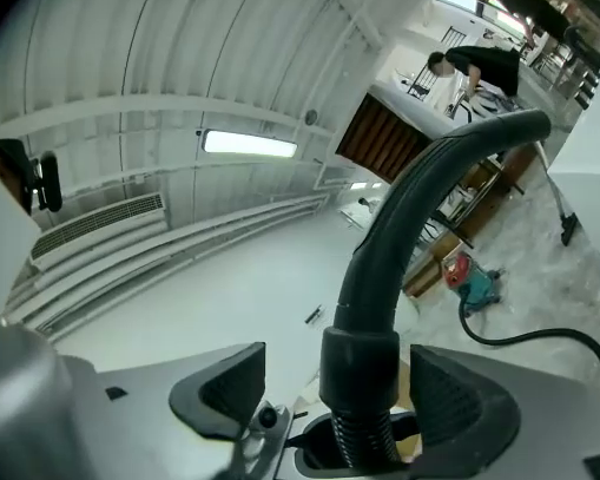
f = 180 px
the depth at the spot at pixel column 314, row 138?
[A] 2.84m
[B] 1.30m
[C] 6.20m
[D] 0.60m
A
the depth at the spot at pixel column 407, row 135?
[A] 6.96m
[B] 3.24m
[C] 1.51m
B
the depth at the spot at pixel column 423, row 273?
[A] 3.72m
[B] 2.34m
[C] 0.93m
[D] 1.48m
B
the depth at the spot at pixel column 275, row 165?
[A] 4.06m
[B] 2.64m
B
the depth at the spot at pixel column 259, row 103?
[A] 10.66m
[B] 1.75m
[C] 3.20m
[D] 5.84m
B
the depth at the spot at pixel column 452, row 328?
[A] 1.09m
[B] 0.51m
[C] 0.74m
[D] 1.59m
A
